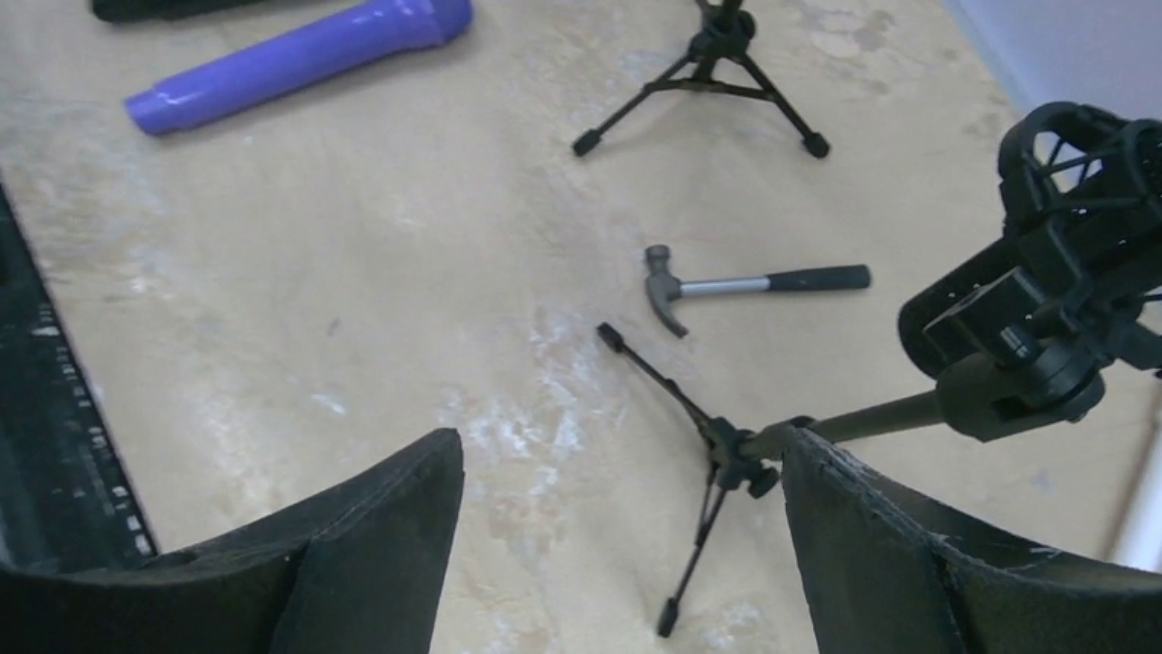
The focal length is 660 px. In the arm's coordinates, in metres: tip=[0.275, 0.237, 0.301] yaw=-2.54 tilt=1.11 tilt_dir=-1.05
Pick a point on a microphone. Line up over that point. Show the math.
Microphone: at (1152, 220)
Going straight down, the gripper lands at: (553, 495)
Offset right in the picture: about 0.139 m
Offset up in the picture: about 0.060 m
Picture right, in the arm's axes = (cos(yaw), sin(yaw)) = (cos(-2.54), sin(-2.54)) = (-0.824, -0.566)
Picture up, in the arm's axes = (-sin(yaw), cos(yaw)) = (0.566, -0.824)
Move = offset right * picture right + offset up * picture up = 0.139 * (-0.824, -0.566) + 0.060 * (0.566, -0.824) = (-0.081, -0.128) m
Target = tip + move = (0.275, 0.237) + (-0.081, -0.128) = (0.194, 0.109) m
Distance to move = sqrt((-0.081)^2 + (-0.128)^2) = 0.151 m
Lined up before moving (within 0.02 m)? 0.151 >= 0.02, so no
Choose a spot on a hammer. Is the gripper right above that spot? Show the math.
Hammer: at (844, 276)
Going straight down, the gripper lands at: (553, 495)
Offset right in the picture: about 0.202 m
Offset up in the picture: about 0.154 m
Picture right, in the arm's axes = (cos(yaw), sin(yaw)) = (cos(-2.54), sin(-2.54)) = (-0.824, -0.566)
Picture up, in the arm's axes = (-sin(yaw), cos(yaw)) = (0.566, -0.824)
Move = offset right * picture right + offset up * picture up = 0.202 * (-0.824, -0.566) + 0.154 * (0.566, -0.824) = (-0.079, -0.241) m
Target = tip + move = (0.275, 0.237) + (-0.079, -0.241) = (0.196, -0.004) m
Distance to move = sqrt((-0.079)^2 + (-0.241)^2) = 0.254 m
Lined up (within 0.02 m)? 0.254 >= 0.02, so no
